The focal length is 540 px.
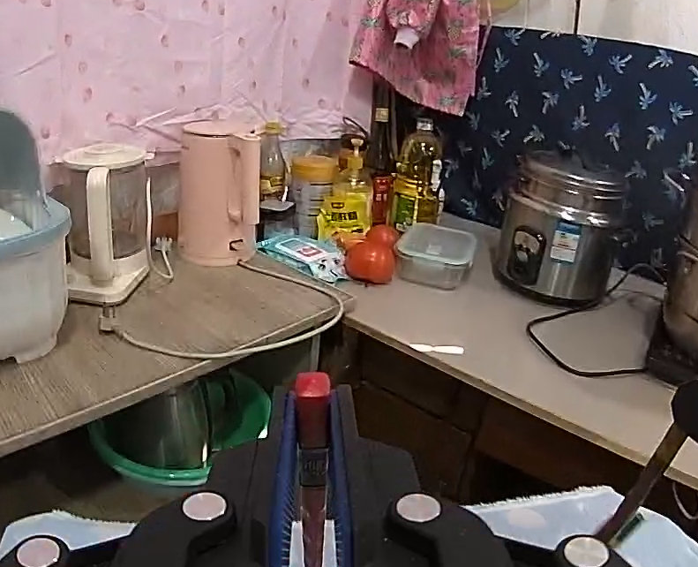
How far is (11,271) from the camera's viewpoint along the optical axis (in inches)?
21.07

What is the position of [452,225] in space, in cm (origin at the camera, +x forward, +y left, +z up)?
(138.7, -26.8, 14.8)

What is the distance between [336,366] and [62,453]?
57.1 centimetres

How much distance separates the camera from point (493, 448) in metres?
0.88

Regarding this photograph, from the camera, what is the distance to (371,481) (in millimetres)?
91

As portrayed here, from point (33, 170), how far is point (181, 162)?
321 mm

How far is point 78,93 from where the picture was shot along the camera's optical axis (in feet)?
2.52

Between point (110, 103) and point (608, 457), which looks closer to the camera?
point (608, 457)

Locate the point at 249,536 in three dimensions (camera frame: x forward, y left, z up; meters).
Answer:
(0.076, 0.015, -0.039)

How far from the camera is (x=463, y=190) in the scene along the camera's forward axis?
1.42m

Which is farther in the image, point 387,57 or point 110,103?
point 387,57

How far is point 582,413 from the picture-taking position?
0.70m

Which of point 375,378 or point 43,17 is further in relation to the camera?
point 375,378

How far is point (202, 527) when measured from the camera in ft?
0.24

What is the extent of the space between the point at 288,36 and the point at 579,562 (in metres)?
1.21

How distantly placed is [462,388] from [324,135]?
67.9 cm

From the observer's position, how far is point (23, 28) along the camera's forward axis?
638 mm

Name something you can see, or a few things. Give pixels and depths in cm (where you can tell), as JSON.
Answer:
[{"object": "rice cooker", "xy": [567, 230], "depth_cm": 92.3}, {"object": "red chopstick", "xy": [313, 534]}, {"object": "L-shaped counter", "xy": [488, 340], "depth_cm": 86.3}]
